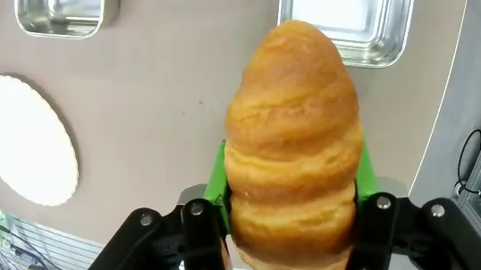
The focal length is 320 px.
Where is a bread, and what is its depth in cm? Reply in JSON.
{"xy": [295, 141], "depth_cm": 9.7}
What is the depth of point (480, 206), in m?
1.32
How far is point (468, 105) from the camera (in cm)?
134.9
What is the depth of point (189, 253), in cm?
8.0
